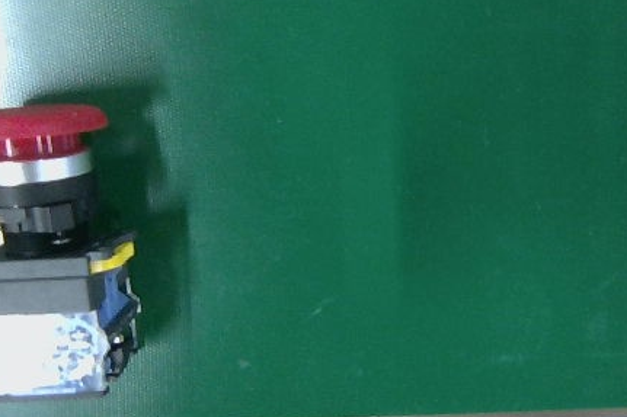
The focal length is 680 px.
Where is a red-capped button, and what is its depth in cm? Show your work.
Pixel: (32, 131)
Edges: (24, 106), (30, 159)
Apparent span = sqrt((30 - 24)^2 + (159 - 106)^2) = 53 px
Real span: about 1.5 cm
Depth = focal length * real span / apparent span = 680 * 1.5 / 53 = 19.2 cm
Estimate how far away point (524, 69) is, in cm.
20.2
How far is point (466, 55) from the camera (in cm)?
20.1
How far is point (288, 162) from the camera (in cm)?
20.4
